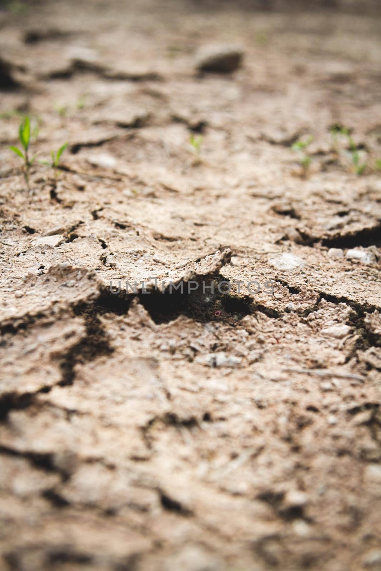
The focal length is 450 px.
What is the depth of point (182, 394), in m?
0.19
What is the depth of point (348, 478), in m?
0.17
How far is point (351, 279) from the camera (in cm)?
23.0
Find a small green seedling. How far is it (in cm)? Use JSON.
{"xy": [25, 147], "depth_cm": 26.8}
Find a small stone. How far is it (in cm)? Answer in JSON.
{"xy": [219, 59], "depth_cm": 40.2}
